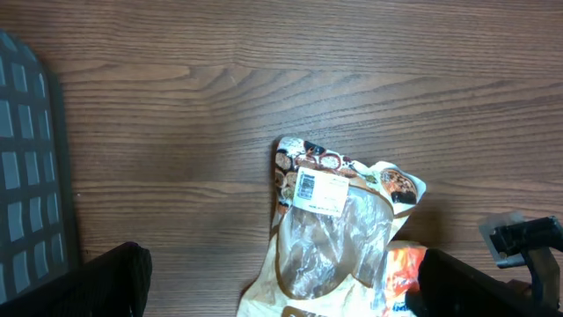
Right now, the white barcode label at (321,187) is 7 inches from the gripper tips.
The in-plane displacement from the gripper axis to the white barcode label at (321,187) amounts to 1 inch right and 3 inches down.
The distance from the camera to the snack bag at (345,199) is 11 inches.
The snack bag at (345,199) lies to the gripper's right.
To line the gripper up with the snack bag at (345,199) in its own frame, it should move 2 inches right and 3 inches down.
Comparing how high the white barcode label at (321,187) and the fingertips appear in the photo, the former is higher.
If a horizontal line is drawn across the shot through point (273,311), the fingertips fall above it.
